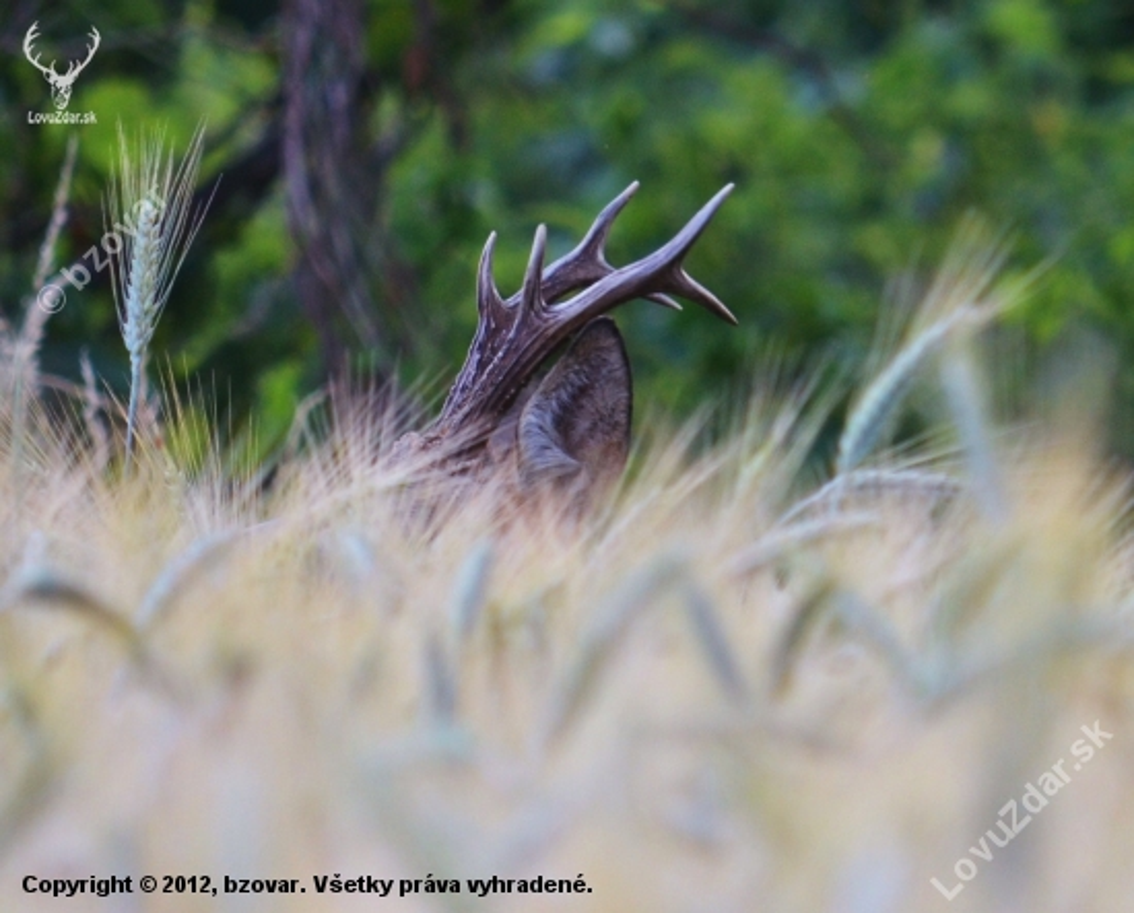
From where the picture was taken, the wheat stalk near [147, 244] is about 1.43 m away.
